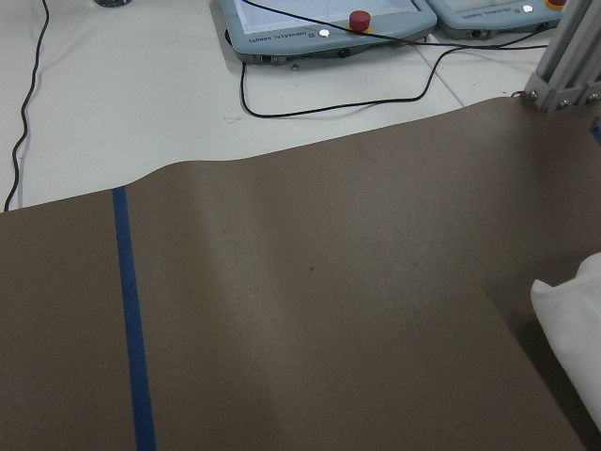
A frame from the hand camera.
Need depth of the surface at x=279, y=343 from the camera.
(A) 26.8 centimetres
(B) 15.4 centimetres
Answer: A
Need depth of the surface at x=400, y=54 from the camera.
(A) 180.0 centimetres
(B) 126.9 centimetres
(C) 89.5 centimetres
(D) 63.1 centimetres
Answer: D
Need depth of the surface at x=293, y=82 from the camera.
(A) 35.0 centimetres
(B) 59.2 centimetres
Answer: B
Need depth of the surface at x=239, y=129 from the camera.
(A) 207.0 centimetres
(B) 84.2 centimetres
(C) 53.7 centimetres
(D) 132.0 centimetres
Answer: C
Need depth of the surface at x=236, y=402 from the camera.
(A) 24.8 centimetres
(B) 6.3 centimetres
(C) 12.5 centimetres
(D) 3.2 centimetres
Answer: A
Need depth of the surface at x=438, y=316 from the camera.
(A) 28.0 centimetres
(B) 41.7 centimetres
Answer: A
